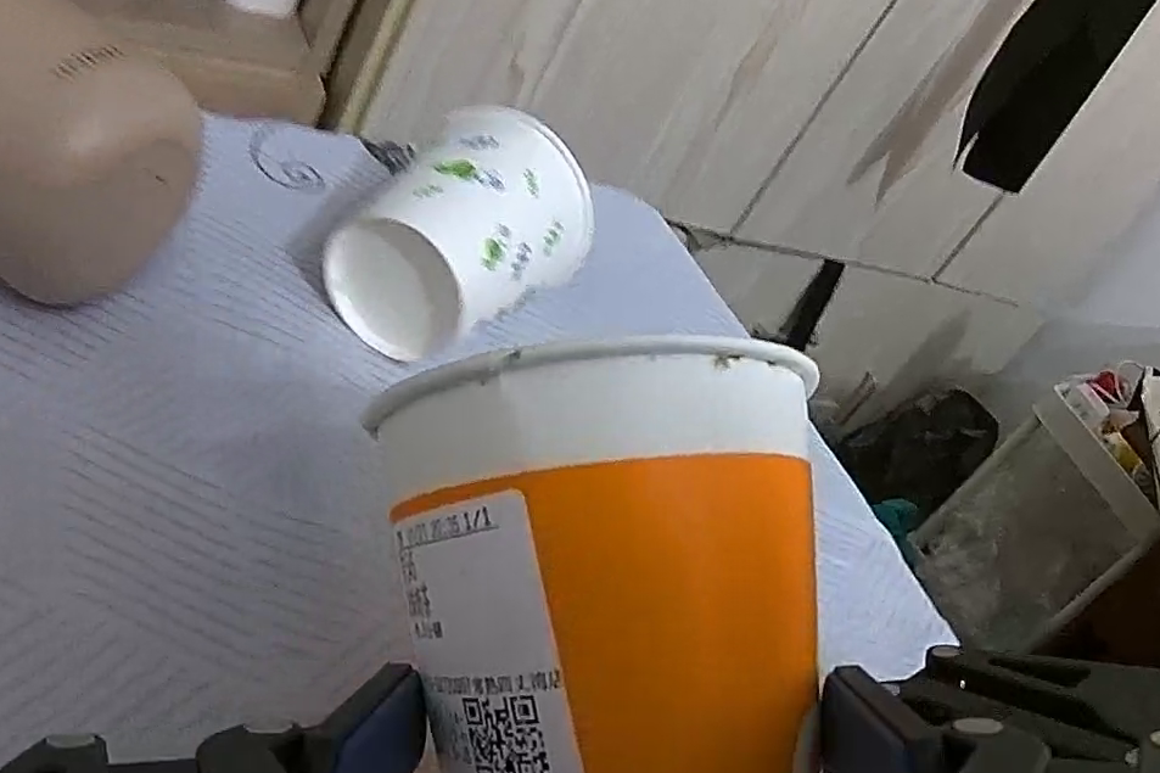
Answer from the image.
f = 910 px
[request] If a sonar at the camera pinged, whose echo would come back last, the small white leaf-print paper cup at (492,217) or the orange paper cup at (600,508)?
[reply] The small white leaf-print paper cup
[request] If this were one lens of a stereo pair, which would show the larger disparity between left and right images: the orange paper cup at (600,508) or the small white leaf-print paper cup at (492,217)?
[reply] The orange paper cup
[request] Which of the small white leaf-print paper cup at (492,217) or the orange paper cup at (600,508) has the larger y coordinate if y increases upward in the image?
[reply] The small white leaf-print paper cup
